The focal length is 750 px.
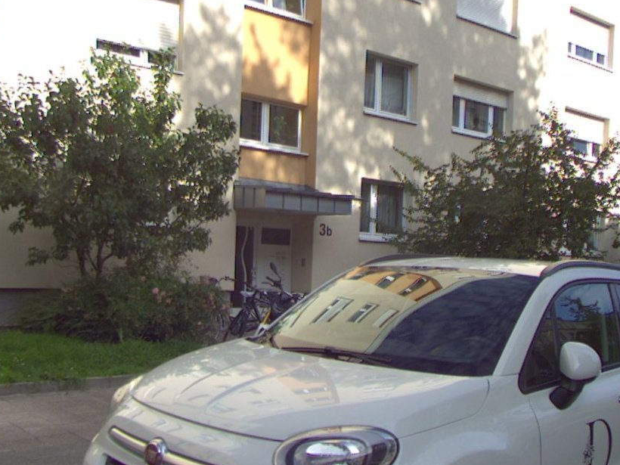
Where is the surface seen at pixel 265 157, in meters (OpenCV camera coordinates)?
(-0.95, -1.49, 15.78)

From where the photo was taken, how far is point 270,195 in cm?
1408

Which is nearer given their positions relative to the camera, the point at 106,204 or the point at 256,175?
the point at 106,204

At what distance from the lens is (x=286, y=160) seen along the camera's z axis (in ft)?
52.9

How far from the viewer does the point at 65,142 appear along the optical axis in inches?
404

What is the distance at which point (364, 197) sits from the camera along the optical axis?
15.5 meters

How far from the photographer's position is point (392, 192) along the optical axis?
18.5 metres

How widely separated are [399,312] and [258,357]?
6.23 feet

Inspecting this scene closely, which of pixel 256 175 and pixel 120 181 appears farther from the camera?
pixel 256 175

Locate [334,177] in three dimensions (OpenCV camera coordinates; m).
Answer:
(0.51, -1.14, 16.52)

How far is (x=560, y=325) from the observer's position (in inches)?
128

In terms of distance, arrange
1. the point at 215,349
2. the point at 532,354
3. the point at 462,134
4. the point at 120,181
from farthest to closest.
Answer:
1. the point at 462,134
2. the point at 120,181
3. the point at 215,349
4. the point at 532,354

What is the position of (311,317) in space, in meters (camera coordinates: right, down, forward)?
(0.00, 0.47, 4.27)

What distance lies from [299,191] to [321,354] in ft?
36.6

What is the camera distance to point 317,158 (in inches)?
639

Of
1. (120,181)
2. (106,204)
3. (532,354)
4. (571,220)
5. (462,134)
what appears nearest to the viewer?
(532,354)

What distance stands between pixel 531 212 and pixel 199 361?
12400 mm

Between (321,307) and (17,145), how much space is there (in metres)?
7.14

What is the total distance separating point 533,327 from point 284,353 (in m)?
1.06

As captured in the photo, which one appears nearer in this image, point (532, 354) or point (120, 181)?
point (532, 354)

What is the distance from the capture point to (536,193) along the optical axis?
1509cm

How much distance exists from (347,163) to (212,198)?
5.53 m

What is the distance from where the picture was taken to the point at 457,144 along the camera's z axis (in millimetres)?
19176
